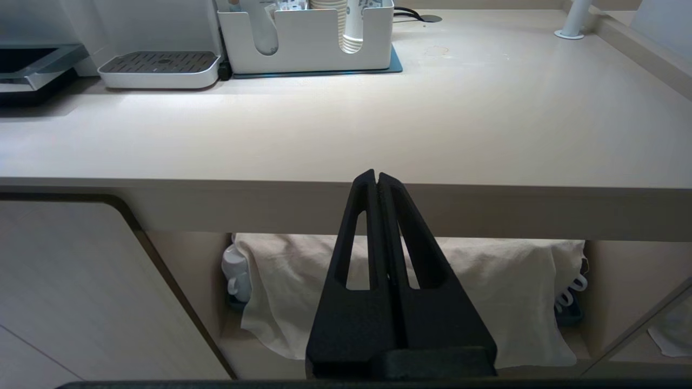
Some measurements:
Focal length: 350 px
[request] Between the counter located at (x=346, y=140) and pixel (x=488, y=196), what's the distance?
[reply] Roughly 188 millimetres
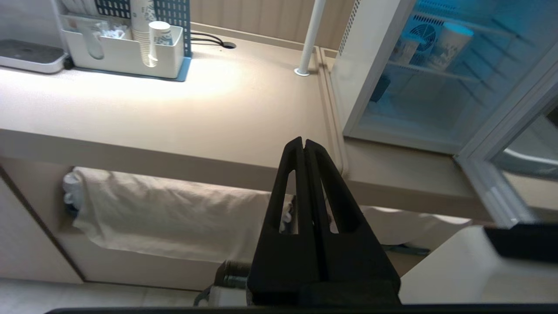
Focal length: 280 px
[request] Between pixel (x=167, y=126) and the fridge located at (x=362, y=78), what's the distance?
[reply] Roughly 480 millimetres
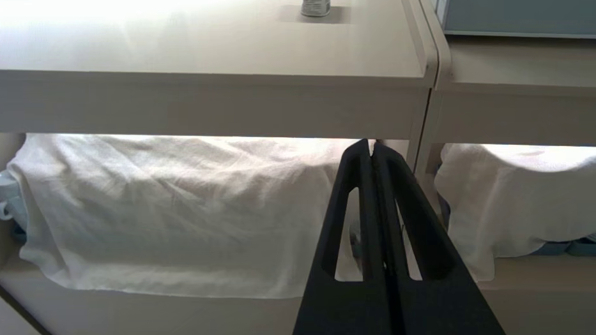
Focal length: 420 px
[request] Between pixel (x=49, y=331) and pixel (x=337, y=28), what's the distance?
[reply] Roughly 1014 millimetres
